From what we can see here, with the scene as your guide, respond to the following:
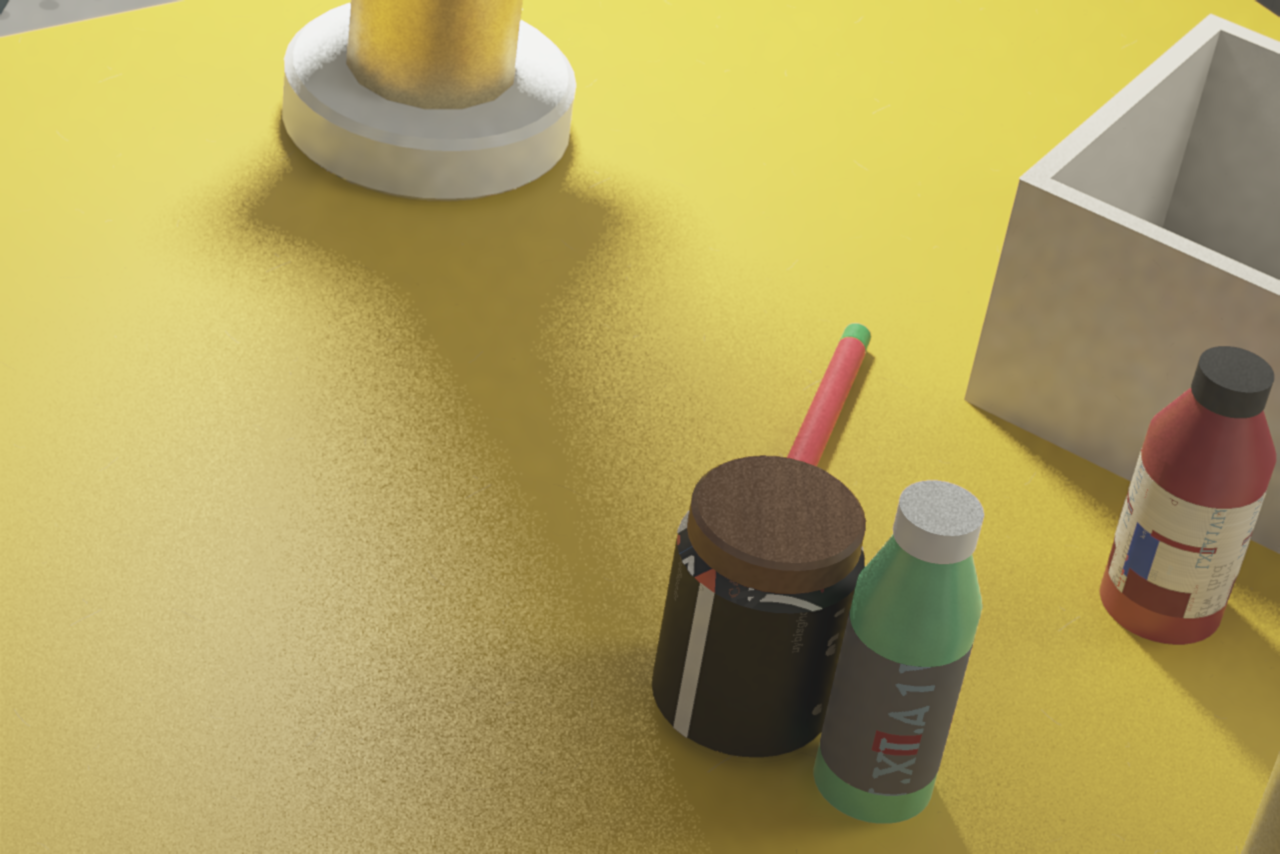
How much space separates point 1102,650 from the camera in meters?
1.11

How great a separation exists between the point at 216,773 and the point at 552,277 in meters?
0.36

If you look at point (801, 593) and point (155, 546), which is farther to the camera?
point (155, 546)

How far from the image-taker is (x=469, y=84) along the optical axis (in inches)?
51.22

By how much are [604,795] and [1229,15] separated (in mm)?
750

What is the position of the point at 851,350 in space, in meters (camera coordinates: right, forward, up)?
(0.096, 1.229, 0.035)

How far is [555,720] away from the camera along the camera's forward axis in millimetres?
1037

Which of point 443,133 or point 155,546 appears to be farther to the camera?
point 443,133

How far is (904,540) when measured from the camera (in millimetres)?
949

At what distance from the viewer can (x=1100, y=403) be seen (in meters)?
1.19

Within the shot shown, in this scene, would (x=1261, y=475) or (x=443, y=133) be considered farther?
(x=443, y=133)

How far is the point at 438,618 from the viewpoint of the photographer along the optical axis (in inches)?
42.29

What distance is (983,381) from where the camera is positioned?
1.22 m

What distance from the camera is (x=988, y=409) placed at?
1.23m

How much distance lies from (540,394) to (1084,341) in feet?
0.78

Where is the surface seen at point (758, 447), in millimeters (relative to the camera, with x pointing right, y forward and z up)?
(52, 1186, -9)

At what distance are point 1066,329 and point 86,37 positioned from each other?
0.53 meters

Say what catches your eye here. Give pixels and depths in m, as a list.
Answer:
- jar [758, 605]: 0.981 m
